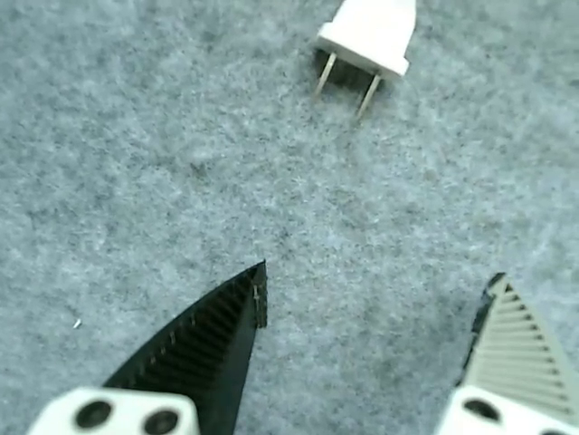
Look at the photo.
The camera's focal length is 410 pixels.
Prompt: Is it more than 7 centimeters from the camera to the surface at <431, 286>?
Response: yes

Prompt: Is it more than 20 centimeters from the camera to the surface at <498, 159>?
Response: no

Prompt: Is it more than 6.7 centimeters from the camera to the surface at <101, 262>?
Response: yes

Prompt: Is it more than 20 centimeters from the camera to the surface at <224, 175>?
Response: no

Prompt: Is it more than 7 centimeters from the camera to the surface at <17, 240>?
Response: yes

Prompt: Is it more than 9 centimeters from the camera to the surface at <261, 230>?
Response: yes

